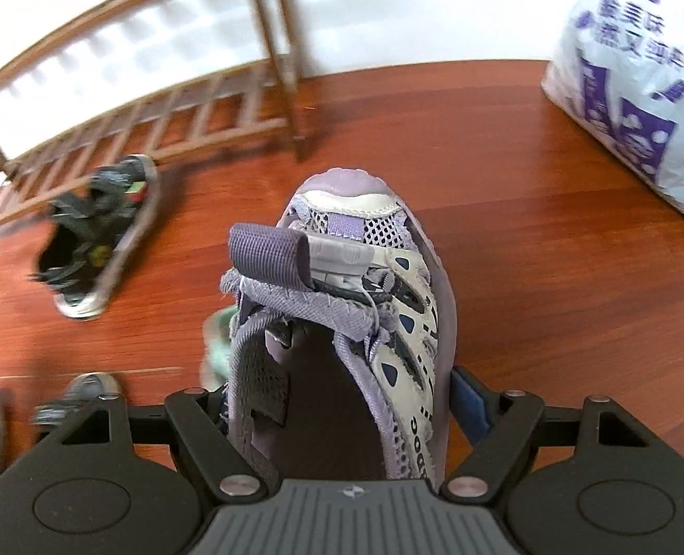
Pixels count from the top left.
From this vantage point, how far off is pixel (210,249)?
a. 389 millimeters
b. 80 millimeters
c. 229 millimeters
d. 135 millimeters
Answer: a.
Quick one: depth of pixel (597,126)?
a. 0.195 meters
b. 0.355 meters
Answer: b.
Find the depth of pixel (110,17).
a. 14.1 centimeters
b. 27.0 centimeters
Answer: b.
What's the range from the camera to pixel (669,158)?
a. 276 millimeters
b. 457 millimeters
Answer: a.
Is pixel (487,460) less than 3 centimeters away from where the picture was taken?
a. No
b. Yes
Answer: a.
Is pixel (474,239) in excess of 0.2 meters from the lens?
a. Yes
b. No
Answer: a.
